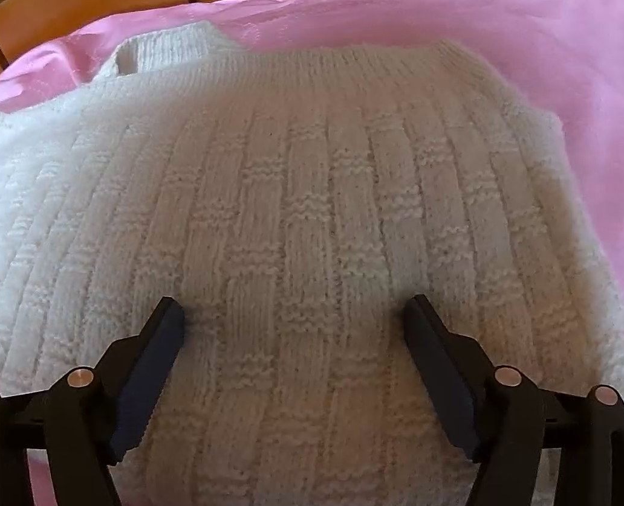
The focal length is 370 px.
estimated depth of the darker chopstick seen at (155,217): Darker chopstick not visible.
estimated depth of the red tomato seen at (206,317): No red tomato visible.
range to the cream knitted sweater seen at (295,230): 138 millimetres.
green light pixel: Not in the image.
